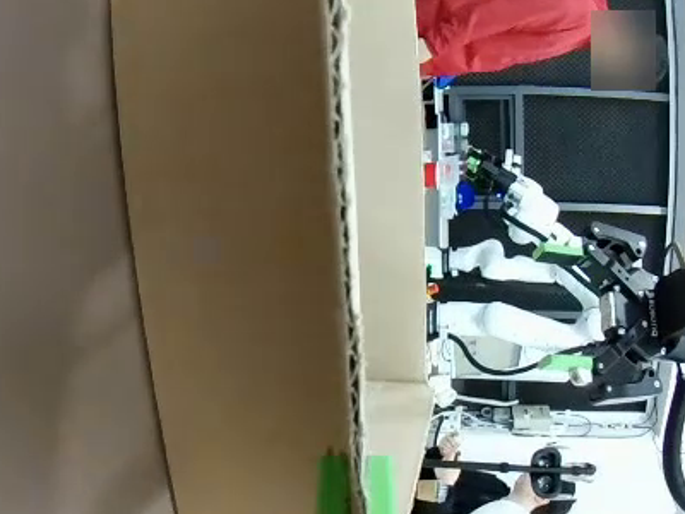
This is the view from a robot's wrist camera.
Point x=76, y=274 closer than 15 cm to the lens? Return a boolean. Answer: False
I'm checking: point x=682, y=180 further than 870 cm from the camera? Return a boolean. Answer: False
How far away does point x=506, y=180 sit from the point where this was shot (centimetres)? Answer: 207.6 cm
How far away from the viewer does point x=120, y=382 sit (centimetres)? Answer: 23.4 cm
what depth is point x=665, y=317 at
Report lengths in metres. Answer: 0.463 m
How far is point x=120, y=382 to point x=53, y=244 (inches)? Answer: 2.6 in
